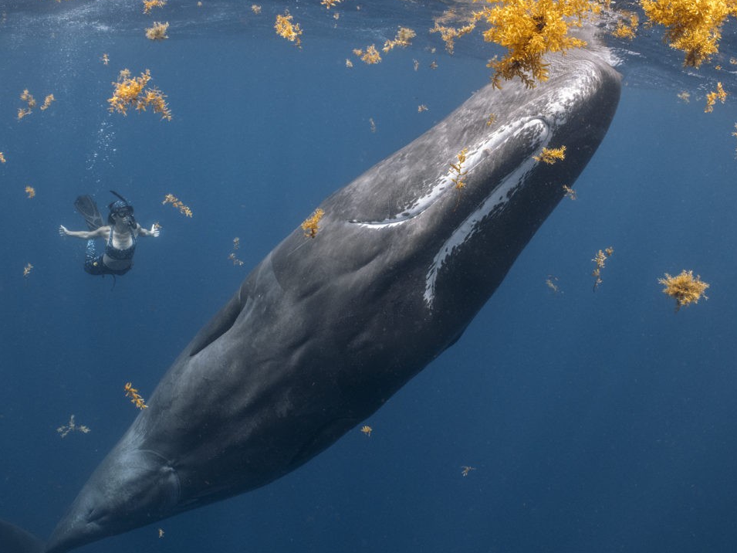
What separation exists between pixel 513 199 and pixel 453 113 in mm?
1323

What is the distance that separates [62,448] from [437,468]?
16892mm

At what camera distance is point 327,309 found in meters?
4.33

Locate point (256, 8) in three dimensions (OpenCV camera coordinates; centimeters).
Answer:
(-490, -1172, 2611)

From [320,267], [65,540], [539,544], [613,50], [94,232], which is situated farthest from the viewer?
[539,544]

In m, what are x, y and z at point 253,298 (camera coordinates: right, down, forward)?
(-0.99, 0.19, 5.17)

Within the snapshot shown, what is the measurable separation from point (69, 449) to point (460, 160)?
27477 millimetres

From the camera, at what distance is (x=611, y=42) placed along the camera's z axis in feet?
66.6

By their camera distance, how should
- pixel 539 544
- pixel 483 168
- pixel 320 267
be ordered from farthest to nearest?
pixel 539 544
pixel 320 267
pixel 483 168

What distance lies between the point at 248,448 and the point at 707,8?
564 cm

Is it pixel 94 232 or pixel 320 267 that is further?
pixel 94 232

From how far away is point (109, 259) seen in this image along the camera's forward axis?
39.6ft

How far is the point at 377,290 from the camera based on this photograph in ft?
13.4

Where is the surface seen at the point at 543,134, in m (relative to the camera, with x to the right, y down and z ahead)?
(1.09, -0.88, 3.73)

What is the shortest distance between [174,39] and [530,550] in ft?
124

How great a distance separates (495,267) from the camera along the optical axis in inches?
161

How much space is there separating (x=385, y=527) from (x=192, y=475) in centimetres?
2164

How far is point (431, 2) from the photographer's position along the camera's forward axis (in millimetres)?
19845

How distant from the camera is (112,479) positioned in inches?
259

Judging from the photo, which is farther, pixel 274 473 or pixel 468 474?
pixel 468 474

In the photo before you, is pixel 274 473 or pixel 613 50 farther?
pixel 613 50

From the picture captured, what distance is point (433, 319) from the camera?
408 cm

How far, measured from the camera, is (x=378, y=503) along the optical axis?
25.8 metres
